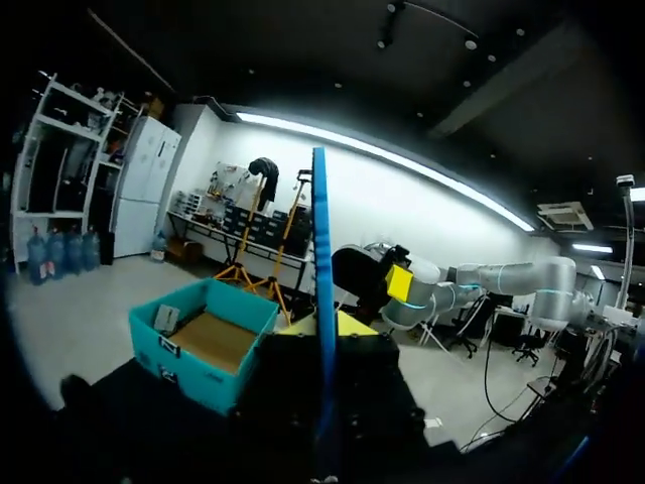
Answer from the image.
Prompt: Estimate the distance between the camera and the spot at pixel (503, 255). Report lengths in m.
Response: Approximately 3.08 m

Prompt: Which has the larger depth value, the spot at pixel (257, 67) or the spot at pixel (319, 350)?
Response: The spot at pixel (257, 67)

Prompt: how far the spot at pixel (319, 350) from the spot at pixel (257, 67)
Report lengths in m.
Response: Approximately 3.98 m

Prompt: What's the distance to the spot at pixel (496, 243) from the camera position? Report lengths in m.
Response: Approximately 3.10 m

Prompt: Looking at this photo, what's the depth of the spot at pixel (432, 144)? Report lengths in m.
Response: Approximately 2.93 m

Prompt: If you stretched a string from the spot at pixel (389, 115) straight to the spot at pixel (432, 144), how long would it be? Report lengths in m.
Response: Approximately 0.85 m

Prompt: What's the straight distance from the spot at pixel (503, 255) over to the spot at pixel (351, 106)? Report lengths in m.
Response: Approximately 3.92 m

